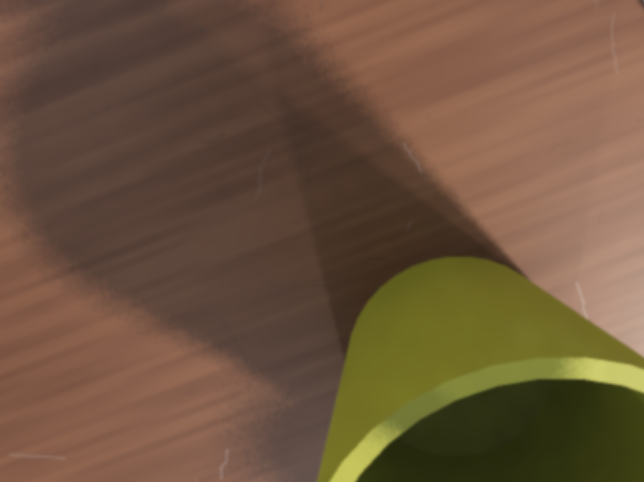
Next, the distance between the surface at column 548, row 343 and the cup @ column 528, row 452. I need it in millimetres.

about 88 mm

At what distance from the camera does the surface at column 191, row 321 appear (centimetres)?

about 22.5 cm

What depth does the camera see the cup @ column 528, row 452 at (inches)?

about 8.7 in

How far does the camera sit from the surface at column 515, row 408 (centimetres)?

about 22.7 cm

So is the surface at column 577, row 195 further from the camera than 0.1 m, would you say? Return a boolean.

true

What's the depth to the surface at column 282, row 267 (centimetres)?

about 22.2 cm

